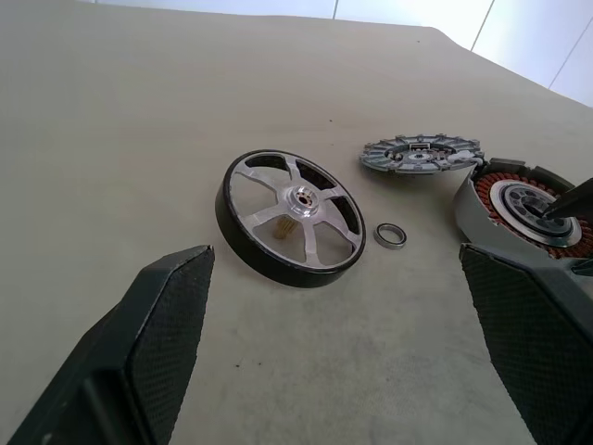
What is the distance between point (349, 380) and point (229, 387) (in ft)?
0.171

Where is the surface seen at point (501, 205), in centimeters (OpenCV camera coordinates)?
(13.8, -1.2, 24.4)

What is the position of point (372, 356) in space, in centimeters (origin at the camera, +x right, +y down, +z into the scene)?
(3.6, 6.2, 17.1)

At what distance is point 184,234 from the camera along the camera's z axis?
0.209 metres

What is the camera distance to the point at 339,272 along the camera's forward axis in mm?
189

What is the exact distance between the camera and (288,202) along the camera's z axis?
0.198m

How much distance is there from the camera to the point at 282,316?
0.179 meters

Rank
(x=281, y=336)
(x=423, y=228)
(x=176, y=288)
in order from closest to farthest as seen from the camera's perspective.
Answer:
(x=176, y=288), (x=281, y=336), (x=423, y=228)

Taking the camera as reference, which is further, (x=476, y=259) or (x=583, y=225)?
(x=583, y=225)

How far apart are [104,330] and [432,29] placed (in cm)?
98.4

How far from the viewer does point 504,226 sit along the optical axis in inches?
9.01

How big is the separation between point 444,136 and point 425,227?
3.65 inches

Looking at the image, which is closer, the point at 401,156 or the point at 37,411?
the point at 37,411

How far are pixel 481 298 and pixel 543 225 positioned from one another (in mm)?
181

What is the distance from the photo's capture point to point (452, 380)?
17.0cm

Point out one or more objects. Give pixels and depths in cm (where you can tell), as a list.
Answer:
- spoked rotor [289, 218]: 19.4 cm
- lid [422, 155]: 28.6 cm
- small dark steel ring [392, 234]

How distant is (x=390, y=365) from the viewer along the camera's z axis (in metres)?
0.169

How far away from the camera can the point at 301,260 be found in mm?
202
